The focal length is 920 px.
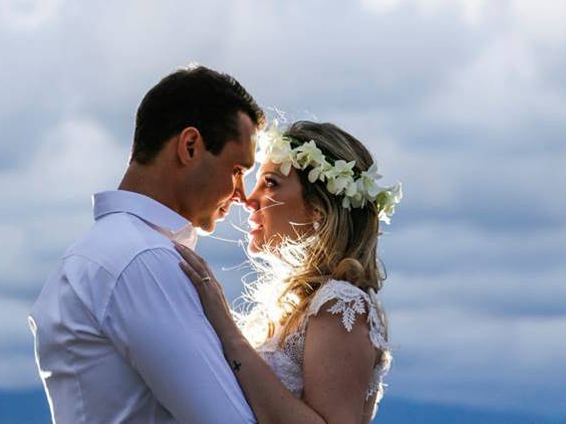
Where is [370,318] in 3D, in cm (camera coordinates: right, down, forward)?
(47, 57, 490)

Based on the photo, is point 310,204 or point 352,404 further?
point 310,204

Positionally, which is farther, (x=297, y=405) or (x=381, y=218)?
(x=381, y=218)

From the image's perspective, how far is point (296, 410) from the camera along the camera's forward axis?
171 inches

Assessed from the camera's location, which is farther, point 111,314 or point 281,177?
point 281,177

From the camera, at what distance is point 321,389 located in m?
4.57

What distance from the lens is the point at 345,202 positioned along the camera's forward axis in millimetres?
5464

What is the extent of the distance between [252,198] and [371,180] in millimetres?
725

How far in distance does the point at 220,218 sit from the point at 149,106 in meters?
0.70

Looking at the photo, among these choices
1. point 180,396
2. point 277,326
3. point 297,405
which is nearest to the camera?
point 180,396

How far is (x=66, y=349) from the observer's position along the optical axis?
3.60 m

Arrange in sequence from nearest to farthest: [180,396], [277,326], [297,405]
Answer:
[180,396]
[297,405]
[277,326]

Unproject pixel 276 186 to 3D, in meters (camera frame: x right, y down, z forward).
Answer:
(-0.04, -0.15, 5.55)

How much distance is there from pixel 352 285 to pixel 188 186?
1465mm

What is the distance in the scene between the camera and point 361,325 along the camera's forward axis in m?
4.83

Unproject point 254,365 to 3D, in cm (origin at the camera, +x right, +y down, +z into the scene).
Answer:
(-13, 69, 412)

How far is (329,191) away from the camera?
548 centimetres

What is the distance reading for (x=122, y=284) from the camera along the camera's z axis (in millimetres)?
3459

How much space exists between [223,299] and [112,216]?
0.62 meters

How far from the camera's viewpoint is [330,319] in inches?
191

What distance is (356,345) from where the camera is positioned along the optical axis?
15.5ft

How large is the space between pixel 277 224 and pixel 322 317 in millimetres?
815

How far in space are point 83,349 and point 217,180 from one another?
3.24 ft
